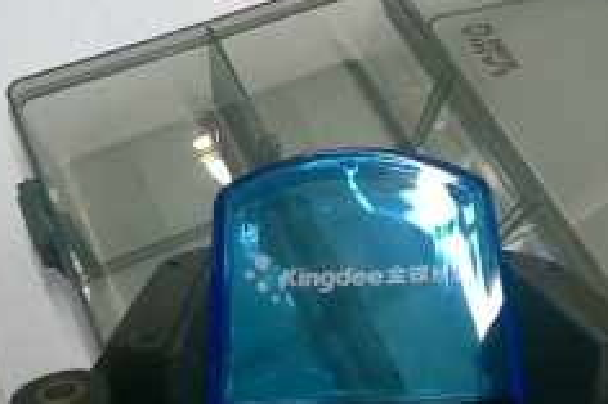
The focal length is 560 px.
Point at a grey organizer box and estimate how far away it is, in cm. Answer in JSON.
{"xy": [513, 65], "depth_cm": 23.1}
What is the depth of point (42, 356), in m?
0.177
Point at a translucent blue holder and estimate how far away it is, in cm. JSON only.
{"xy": [369, 400], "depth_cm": 7.5}
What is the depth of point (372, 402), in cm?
7.5
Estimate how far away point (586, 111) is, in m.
0.227
